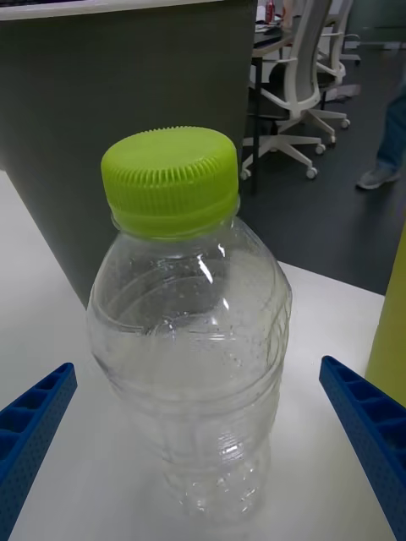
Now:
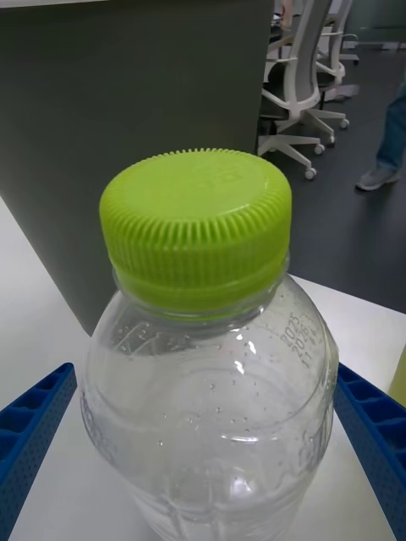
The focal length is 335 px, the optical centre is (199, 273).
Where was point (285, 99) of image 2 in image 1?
[285, 99]
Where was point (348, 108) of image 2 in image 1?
[349, 108]
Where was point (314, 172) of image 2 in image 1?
[315, 172]
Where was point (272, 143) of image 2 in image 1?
[273, 143]
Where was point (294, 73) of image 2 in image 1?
[295, 74]
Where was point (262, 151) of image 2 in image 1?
[263, 151]
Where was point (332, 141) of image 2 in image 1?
[333, 141]
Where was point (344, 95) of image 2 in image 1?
[345, 95]
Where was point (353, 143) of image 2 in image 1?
[353, 142]
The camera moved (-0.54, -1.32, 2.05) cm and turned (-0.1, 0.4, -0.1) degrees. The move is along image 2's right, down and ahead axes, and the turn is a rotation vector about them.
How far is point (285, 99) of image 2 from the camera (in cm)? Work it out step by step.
Match in image 1: (285, 99)
Lens distortion: small
Corrected for the turn = (285, 99) rotated by (0.1, -0.4, 0.1) degrees = (283, 99)
Disparity in x = 283 - 285 = -2 px, too small to triangulate
Estimated depth ≈ 182.5 cm
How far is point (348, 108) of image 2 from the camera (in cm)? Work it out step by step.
Match in image 1: (349, 108)
Lens distortion: small
Corrected for the turn = (349, 108) rotated by (0.1, -0.4, 0.1) degrees = (347, 108)
Disparity in x = 347 - 348 = -1 px, too small to triangulate
Estimated depth ≈ 321.2 cm
